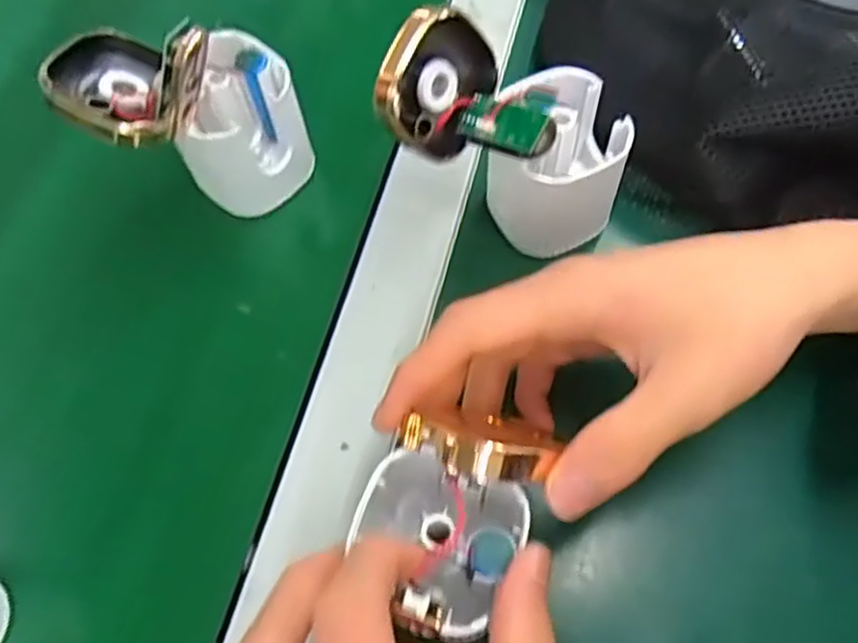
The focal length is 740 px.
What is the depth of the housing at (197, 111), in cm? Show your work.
Edges: (64, 43), (304, 187)
True span ≈ 12.4 cm
Apparent span = √((304 − 64)² + (187 − 43)²) = 280 px
Distance from the camera = focal length × true span ÷ apparent span = 740 × 12.4 ÷ 280 = 32.8 cm
